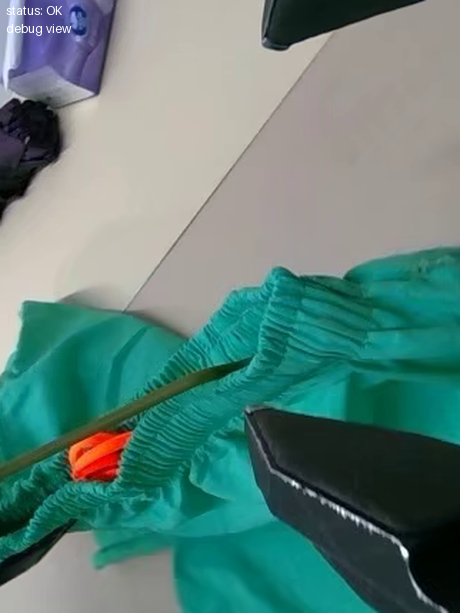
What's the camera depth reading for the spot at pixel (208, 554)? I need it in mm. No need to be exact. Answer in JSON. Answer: {"result_mm": 363}
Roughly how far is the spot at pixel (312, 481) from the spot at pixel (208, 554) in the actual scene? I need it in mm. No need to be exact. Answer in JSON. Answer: {"result_mm": 322}
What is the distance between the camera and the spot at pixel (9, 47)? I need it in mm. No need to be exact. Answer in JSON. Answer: {"result_mm": 505}
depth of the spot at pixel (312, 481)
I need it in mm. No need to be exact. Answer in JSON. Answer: {"result_mm": 70}
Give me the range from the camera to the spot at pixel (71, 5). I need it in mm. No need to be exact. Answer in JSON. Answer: {"result_mm": 510}
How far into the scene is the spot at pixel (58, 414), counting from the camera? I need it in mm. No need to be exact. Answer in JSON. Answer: {"result_mm": 403}
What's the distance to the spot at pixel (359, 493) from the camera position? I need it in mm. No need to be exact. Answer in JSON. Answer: {"result_mm": 65}
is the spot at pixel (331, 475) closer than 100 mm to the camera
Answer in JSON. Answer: {"result": true}
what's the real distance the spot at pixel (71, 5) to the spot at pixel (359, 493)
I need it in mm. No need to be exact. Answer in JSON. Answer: {"result_mm": 565}
